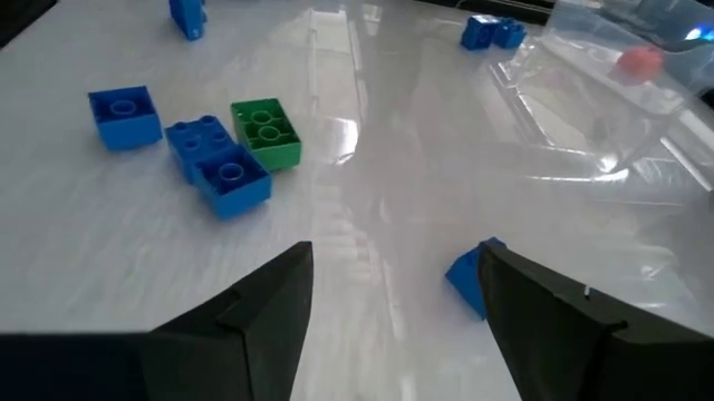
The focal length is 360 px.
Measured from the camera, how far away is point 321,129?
27.1cm

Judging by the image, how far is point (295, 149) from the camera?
224mm

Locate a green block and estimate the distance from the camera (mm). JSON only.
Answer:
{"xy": [266, 134], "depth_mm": 228}

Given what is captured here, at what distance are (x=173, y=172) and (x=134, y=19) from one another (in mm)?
198

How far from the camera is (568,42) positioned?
44.5 centimetres

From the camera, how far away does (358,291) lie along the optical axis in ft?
0.627

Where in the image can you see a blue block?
(469,280)

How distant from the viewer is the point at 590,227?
26.0cm

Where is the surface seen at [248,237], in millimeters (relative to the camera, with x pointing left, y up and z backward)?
(59, -22, -199)

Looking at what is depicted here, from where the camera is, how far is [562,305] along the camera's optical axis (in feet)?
0.222

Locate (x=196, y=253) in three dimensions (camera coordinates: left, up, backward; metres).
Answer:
(0.083, -0.028, -0.187)

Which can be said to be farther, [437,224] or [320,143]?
[320,143]

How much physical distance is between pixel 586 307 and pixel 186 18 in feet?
1.137

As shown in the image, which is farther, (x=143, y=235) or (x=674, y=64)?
(x=674, y=64)

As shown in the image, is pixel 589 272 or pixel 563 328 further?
pixel 589 272

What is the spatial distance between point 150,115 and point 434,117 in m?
0.215

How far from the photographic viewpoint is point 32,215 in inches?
7.18

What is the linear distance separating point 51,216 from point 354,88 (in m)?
0.229

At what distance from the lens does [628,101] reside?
0.409m
